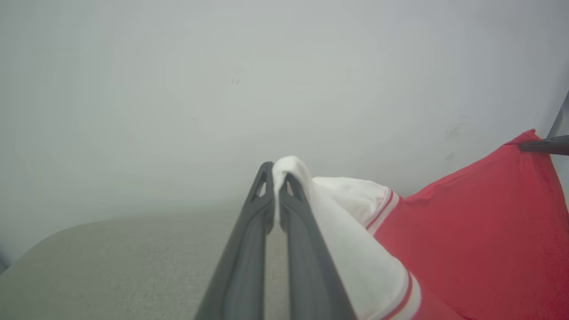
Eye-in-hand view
Question: What is the true 3D distance from pixel 43,157 to pixel 212,58, in mm? Answer in JSON.
Answer: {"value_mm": 519}

Question: Which is further into the scene, pixel 344,130 or pixel 135,58? Answer in JSON.
Answer: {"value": "pixel 344,130"}

Question: Estimate how far from the lens pixel 266,146 is. (Unit: mm) Answer in JSON.
Answer: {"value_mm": 617}

Question: Is pixel 43,157 in excess of 400 millimeters from the lens? Answer in JSON.
Answer: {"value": true}

Question: whether pixel 486,76 is farther from the viewer than pixel 212,58
Answer in JSON.
Answer: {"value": true}

Question: Report the depth value at pixel 357,68. (Unit: mm) Answer in JSON.
Answer: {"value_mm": 583}

Question: Determine the distance from pixel 486,76 to pixel 344,130. (Unit: mm) Answer in JSON.
Answer: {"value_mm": 488}

